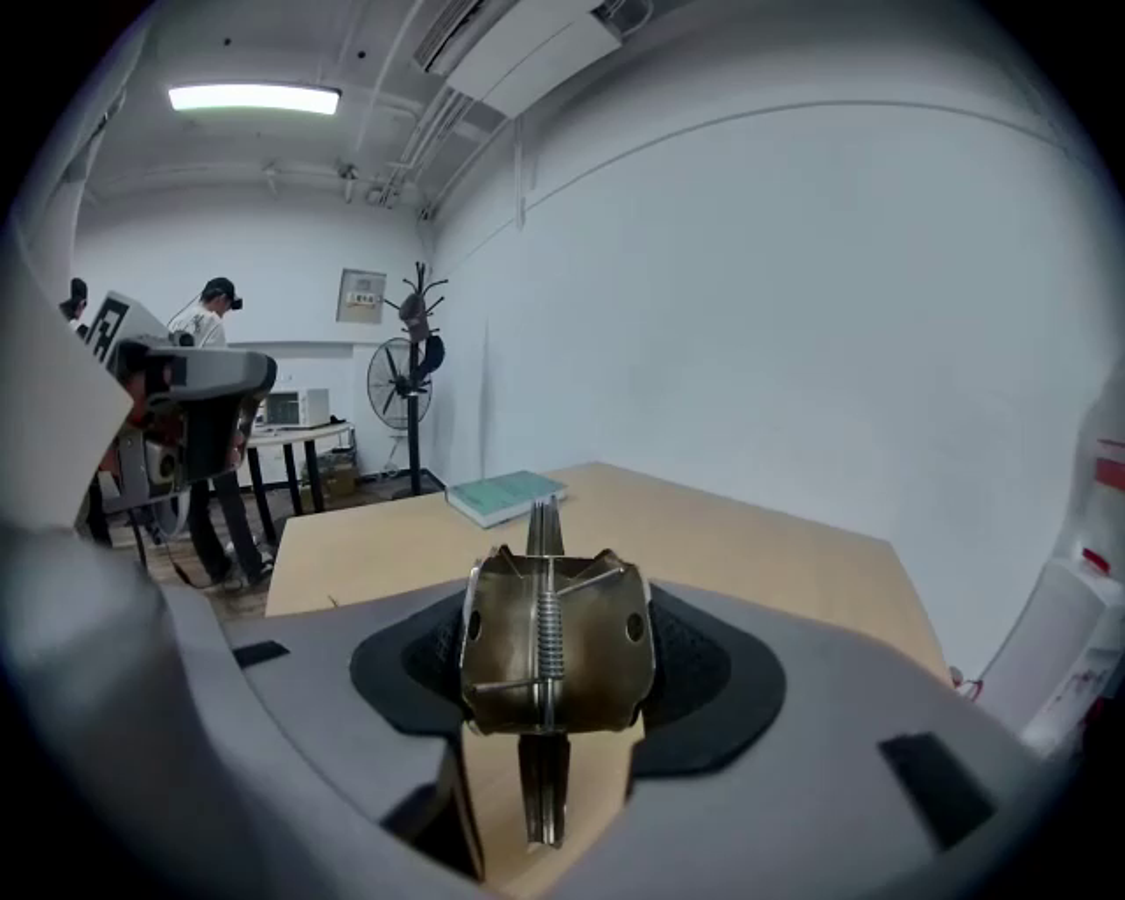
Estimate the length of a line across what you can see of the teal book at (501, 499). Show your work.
True size ≈ 25.8 cm
Edges: (457, 509), (562, 486)
Apparent size = √((562 - 457)² + (509 - 486)²) = 107 px
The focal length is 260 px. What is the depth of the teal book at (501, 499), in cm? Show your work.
Distance = focal length · true size / apparent size = 260 · 25.8 / 107 = 62.7 cm
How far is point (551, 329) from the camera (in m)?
1.258
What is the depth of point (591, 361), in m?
1.099
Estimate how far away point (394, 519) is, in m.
0.490
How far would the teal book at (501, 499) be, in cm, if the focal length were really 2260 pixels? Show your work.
Distance = focal length · true size / apparent size = 2260 · 25.8 / 107 = 544.9 cm
